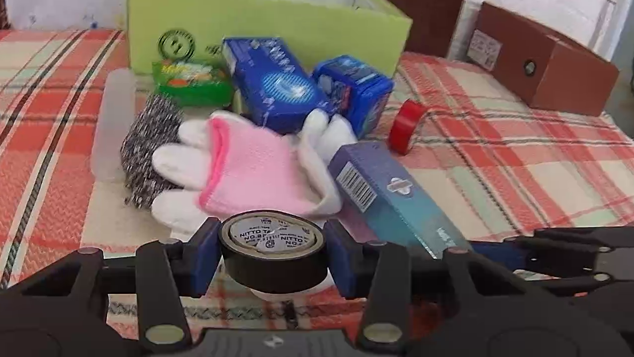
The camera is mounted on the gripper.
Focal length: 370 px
[request] I need to know which is nearer the camera, the light-green box at 182,5 or the brown box at 541,65. Answer in JSON.
[reply] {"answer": "light-green box"}
[request] For a two-finger grasp, how wide is the black tape roll at 273,252, in inches? Answer in JSON.
[reply] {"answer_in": 1.5}
[request] distance from camera to the black tape roll at 273,252, in inches? Answer in JSON.
[reply] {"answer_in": 4.9}
[request] Now find how far the light-green box at 182,5 is from the brown box at 541,65. Answer in inches. Answer in JSON.
[reply] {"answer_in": 18.8}
